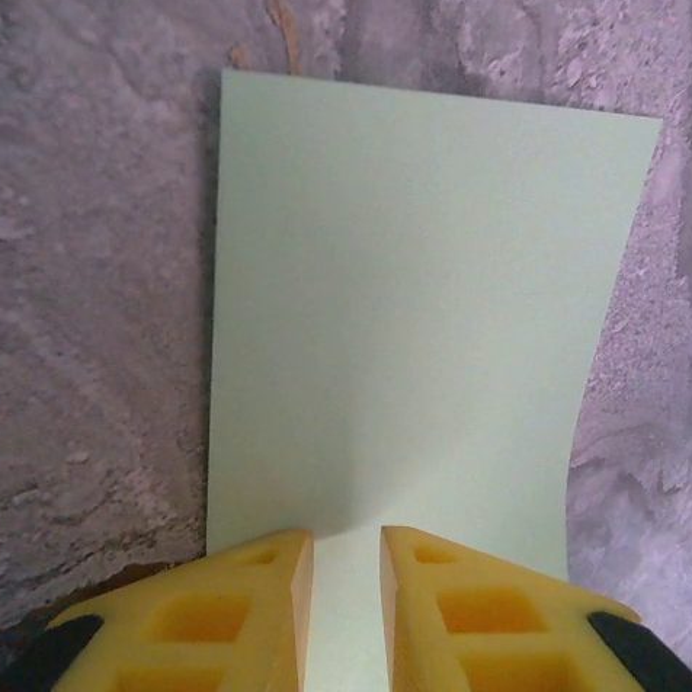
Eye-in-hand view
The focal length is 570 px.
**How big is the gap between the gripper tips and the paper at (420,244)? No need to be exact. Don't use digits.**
five centimetres

